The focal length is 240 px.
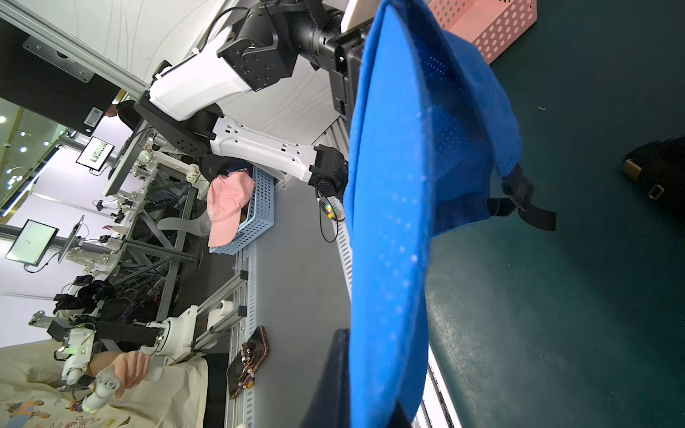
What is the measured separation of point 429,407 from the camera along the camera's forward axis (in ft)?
1.149

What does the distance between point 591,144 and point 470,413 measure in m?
0.397

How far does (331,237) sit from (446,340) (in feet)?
1.109

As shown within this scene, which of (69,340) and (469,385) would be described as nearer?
(469,385)

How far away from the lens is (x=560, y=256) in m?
0.328

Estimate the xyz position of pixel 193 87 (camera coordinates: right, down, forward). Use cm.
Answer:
(-23.2, -16.4, 35.2)

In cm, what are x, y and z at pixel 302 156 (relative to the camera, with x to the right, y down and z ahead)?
(-9.8, -9.7, 48.7)

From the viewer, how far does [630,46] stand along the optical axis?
373 millimetres

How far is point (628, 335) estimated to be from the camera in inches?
10.48

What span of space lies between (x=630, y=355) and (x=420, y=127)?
0.384 meters

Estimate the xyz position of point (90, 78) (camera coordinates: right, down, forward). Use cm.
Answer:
(-65.7, -30.3, 60.5)

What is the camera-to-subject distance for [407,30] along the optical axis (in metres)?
0.078

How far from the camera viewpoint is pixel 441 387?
0.351 meters

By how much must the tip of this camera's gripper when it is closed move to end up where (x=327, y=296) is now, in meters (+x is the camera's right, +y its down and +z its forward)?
(-0.054, 0.138, 0.456)

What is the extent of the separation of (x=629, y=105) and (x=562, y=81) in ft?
0.340

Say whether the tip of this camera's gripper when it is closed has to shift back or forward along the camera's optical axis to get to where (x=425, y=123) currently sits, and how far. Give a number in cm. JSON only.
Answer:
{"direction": "back", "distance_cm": 3.1}

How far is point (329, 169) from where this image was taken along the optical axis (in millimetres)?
503

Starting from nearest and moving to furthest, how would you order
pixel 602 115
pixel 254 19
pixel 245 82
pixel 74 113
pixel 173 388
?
1. pixel 254 19
2. pixel 245 82
3. pixel 602 115
4. pixel 74 113
5. pixel 173 388

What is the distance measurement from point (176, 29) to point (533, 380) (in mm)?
869

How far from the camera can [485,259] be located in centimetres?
38.3

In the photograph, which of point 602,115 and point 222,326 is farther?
point 222,326

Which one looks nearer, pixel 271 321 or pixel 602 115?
pixel 602 115

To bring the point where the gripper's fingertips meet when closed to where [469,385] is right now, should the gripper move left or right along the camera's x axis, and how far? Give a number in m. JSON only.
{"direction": "right", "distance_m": 0.163}

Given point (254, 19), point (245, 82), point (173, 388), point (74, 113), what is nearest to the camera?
point (254, 19)

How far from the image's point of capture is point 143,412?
687 millimetres

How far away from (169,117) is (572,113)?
25.83 inches

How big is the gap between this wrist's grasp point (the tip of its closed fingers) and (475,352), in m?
0.336
